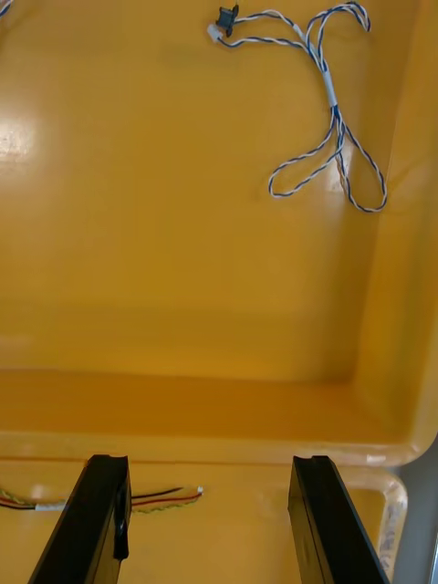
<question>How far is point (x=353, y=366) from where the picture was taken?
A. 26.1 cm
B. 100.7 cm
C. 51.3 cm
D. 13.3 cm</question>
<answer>A.</answer>
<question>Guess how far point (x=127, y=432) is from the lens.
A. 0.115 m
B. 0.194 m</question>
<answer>B.</answer>
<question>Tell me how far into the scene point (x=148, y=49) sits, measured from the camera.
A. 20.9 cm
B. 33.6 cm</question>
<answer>A.</answer>
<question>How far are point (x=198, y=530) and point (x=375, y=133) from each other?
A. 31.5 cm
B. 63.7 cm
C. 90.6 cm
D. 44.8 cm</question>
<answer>A.</answer>
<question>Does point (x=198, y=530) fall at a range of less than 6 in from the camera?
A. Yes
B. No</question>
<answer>B.</answer>
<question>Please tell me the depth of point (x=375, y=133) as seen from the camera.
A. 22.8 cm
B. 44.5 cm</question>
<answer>A.</answer>
